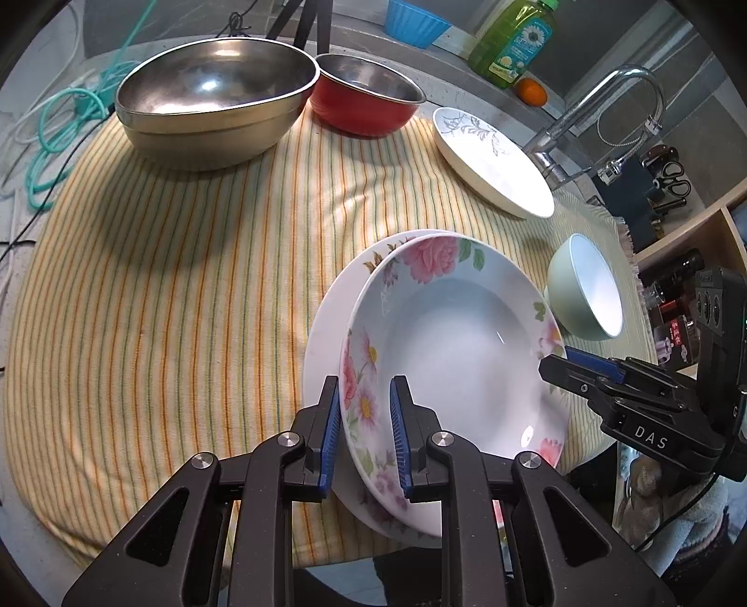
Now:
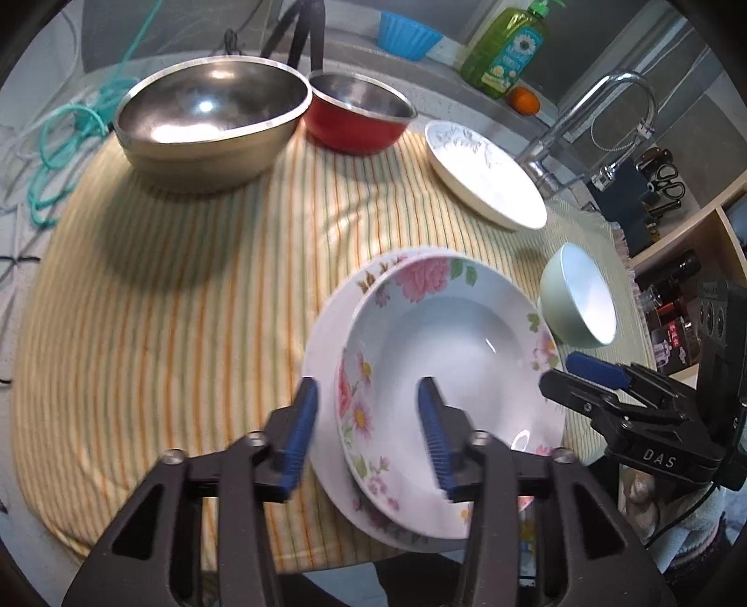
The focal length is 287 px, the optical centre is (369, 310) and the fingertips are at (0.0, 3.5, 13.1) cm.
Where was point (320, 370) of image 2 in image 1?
[325, 354]
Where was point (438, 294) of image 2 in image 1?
[446, 276]
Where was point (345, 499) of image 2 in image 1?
[349, 494]
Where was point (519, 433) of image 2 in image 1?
[525, 428]
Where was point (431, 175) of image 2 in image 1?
[438, 160]
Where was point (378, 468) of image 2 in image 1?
[384, 463]
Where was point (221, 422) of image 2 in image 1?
[219, 409]
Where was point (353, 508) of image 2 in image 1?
[357, 502]
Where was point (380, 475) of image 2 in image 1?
[386, 470]
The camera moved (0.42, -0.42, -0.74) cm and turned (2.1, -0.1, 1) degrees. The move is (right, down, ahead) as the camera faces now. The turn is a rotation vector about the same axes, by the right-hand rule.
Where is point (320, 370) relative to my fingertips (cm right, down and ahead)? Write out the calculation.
In image 1: (325, 354)
Lens distortion: small
With the camera's turn undone = (325, 354) rotated by (-2.1, 0.1, -1) degrees = (326, 366)
Shift in x = 326 - 320 = 6 px, too small to triangulate
Depth by eye ≈ 13.6 cm
Right of the camera = (x - centre x) * depth / focal length = (320 - 369) * 13.6 / 287 = -2.3 cm
Down from the camera = (y - centre y) * depth / focal length = (370 - 310) * 13.6 / 287 = 2.8 cm
From the fingertips = (right, down, depth) - fingertips = (-2.3, 2.8, 13.6) - (0.0, 3.5, 13.1) = (-2.3, -0.7, 0.5) cm
Between the fingers? maybe
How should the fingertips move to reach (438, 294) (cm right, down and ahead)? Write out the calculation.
In image 1: (446, 276)
Lens distortion: small
With the camera's turn undone = (446, 276) rotated by (-2.1, 0.1, -1) degrees = (446, 285)
Shift in y = 285 - 294 = -9 px, too small to triangulate
Depth by eye ≈ 17.9 cm
Right of the camera = (x - centre x) * depth / focal length = (438 - 369) * 17.9 / 287 = 4.3 cm
Down from the camera = (y - centre y) * depth / focal length = (294 - 310) * 17.9 / 287 = -1.0 cm
From the fingertips = (right, down, depth) - fingertips = (4.3, -1.0, 17.9) - (0.0, 3.5, 13.1) = (4.3, -4.5, 4.8) cm
Between the fingers? no
